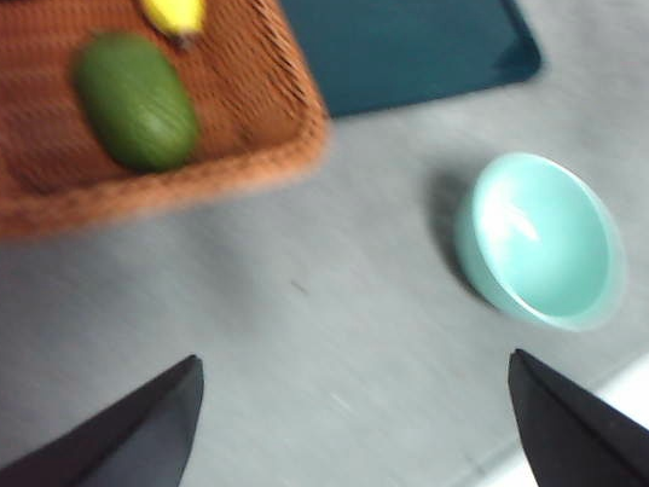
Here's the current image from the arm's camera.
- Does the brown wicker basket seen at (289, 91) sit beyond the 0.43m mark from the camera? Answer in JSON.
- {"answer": false}
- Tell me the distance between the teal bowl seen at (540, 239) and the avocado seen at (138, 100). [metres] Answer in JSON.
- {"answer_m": 0.310}
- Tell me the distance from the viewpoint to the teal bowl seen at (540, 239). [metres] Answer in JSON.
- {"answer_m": 0.428}
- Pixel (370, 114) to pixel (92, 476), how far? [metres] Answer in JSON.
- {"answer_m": 0.366}
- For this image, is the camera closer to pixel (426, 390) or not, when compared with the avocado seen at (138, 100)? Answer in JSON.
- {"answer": false}
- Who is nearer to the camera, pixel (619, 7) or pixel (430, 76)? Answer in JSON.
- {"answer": "pixel (430, 76)"}
